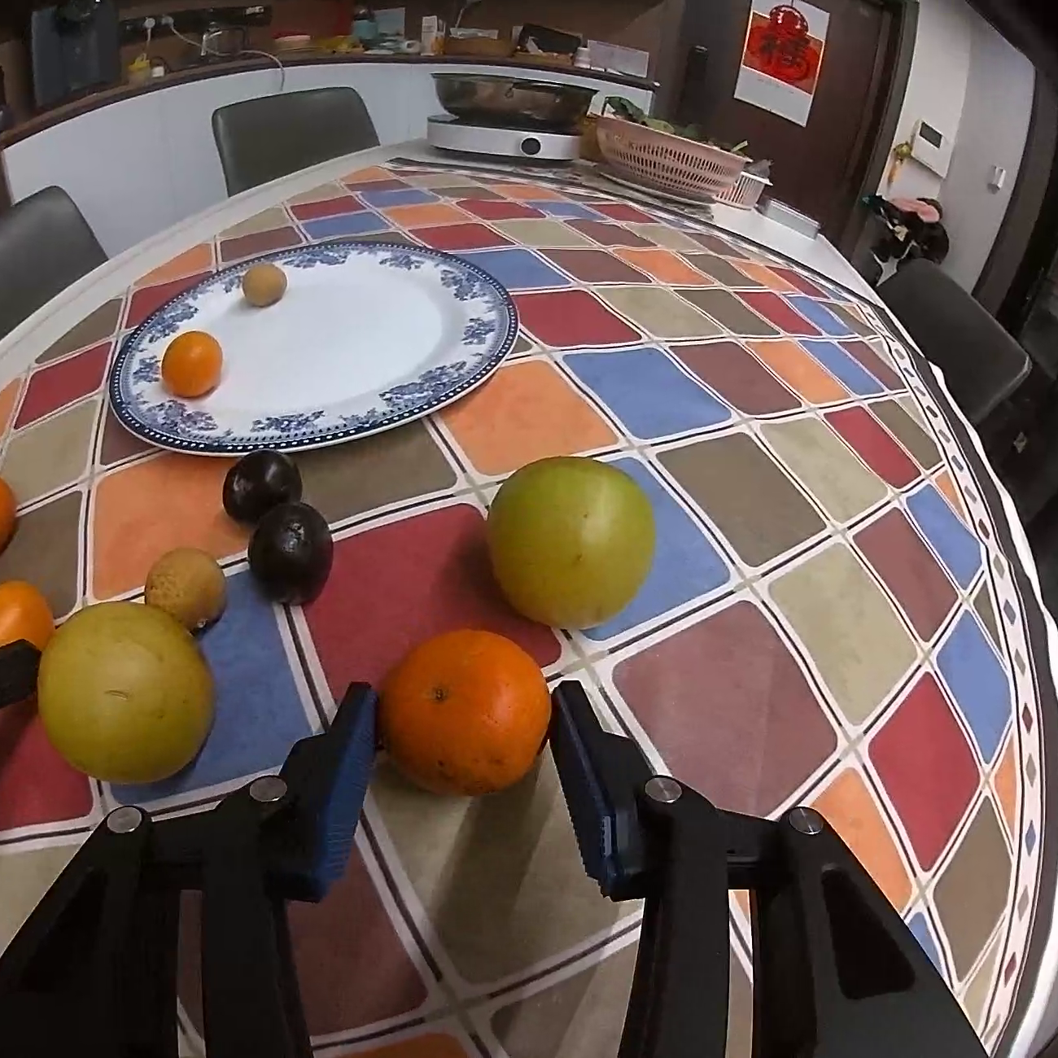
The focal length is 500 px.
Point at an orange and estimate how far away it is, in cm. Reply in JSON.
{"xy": [463, 706], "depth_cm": 10.4}
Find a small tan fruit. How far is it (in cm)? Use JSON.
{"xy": [187, 582], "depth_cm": 12.9}
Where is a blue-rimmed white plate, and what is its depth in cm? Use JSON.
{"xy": [377, 336], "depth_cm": 23.8}
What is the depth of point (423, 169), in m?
0.517
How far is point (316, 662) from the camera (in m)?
0.142
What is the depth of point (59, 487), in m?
0.176
